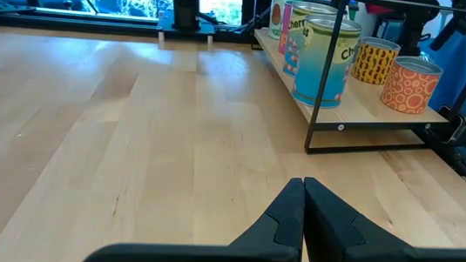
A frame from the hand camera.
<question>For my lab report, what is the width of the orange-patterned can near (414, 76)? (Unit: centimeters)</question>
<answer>approximately 6.2 cm</answer>
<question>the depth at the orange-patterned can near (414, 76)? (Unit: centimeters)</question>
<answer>approximately 35.9 cm</answer>
